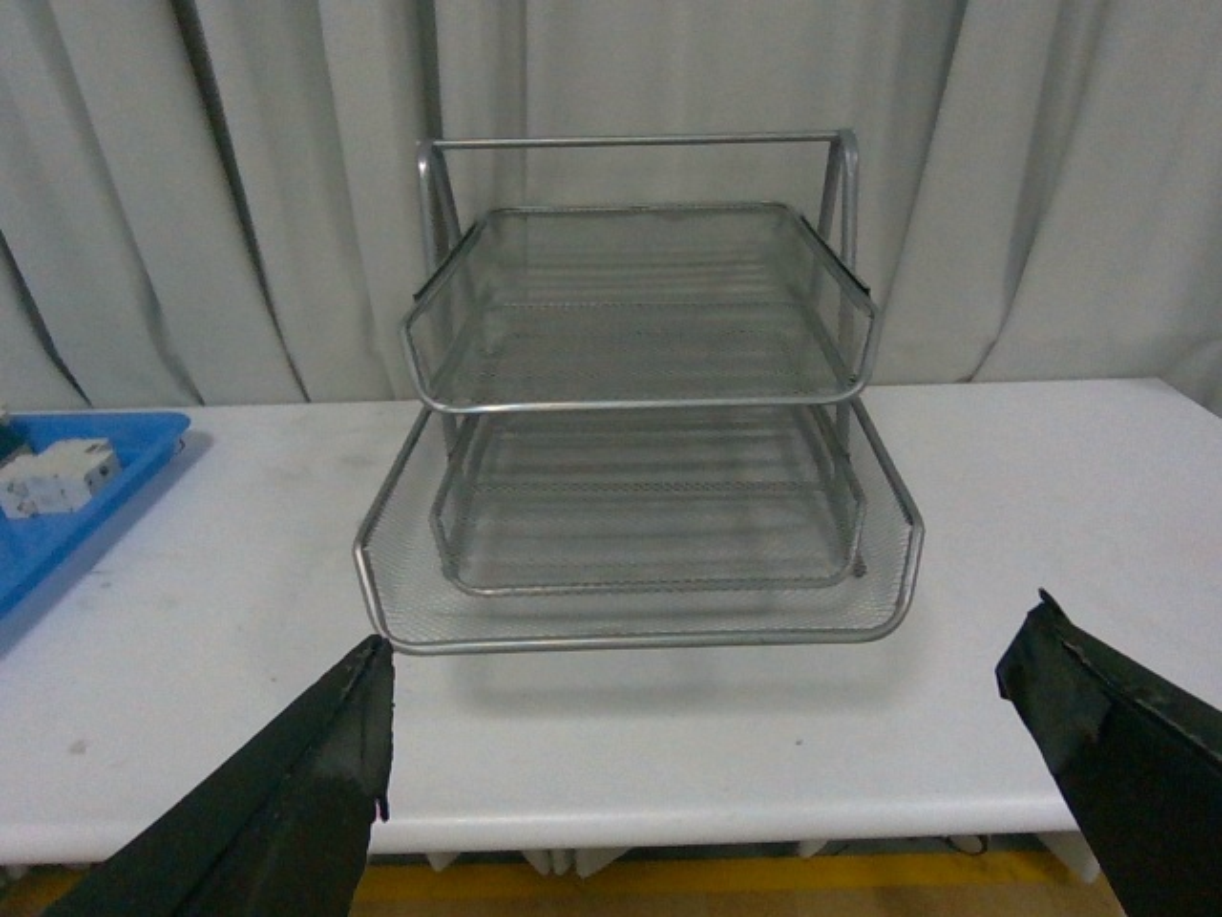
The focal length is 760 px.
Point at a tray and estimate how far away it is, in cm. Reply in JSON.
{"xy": [506, 306], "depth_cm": 68.9}
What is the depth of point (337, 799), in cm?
8.2
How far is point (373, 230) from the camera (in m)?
0.649
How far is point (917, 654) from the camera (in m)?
0.468
